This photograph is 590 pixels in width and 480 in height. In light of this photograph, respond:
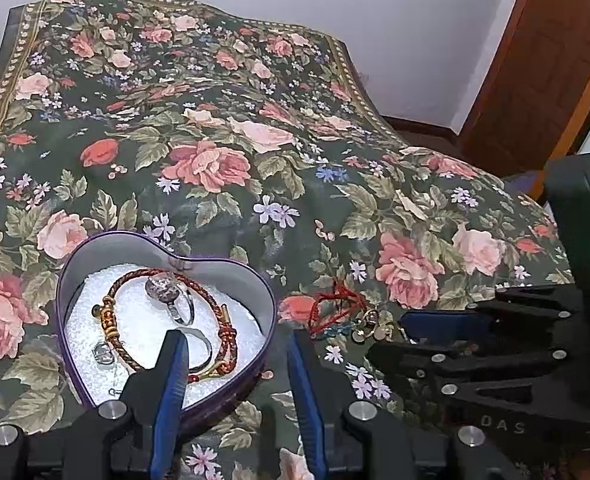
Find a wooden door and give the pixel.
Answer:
(561, 13)

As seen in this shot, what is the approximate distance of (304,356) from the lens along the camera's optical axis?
0.344 feet

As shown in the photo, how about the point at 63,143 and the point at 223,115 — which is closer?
the point at 63,143

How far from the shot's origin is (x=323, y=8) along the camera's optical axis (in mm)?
1429

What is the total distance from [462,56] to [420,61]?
0.35 meters

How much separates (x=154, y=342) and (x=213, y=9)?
2.585ft

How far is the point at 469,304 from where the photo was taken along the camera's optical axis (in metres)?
0.24

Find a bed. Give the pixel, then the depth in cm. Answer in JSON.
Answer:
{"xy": [227, 127], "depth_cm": 29.3}

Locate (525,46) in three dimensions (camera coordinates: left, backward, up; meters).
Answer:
(-1.356, -1.569, 1.082)

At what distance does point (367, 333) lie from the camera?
21.6cm

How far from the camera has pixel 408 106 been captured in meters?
2.04

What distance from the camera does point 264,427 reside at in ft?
0.50

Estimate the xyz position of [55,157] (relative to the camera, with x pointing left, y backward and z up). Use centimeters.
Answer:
(17.4, -22.4, 6.3)

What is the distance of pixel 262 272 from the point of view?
0.706ft

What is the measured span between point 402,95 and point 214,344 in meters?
2.12

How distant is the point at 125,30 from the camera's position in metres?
0.55

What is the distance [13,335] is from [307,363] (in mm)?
143

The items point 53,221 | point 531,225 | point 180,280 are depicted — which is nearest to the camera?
point 180,280

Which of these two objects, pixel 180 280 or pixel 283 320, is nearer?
pixel 180 280
